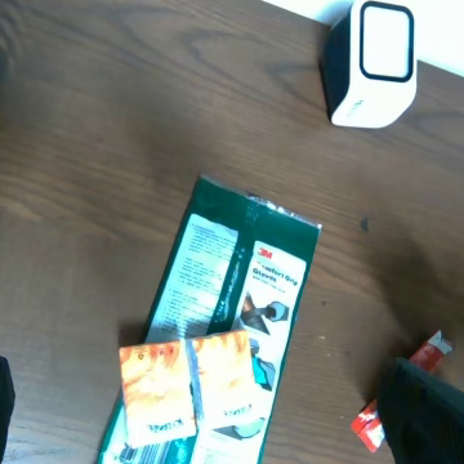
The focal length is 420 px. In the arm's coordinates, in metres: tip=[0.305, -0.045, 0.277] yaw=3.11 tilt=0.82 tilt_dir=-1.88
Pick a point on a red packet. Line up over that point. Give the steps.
Red packet: at (365, 425)
Where the gripper would land: (95, 373)
Error right in the image ≈ 0.261 m
Error up in the image ≈ -0.047 m
Image right, in the arm's axes = (cos(yaw), sin(yaw)) = (cos(3.11), sin(3.11)) = (-1.000, 0.032)
Image up, in the arm's axes = (-sin(yaw), cos(yaw)) = (-0.032, -1.000)
Move = error right × image right + error up × image up = 0.261 × (-1.000, 0.032) + (-0.047) × (-0.032, -1.000) = (-0.259, 0.055) m
Target = tip + move = (0.305, -0.045) + (-0.259, 0.055) = (0.046, 0.010) m
Distance to move = √((-0.259)² + 0.055²) = 0.265 m
Lined up before the move (within 0.02 m)? 0.265 ≥ 0.02, so no
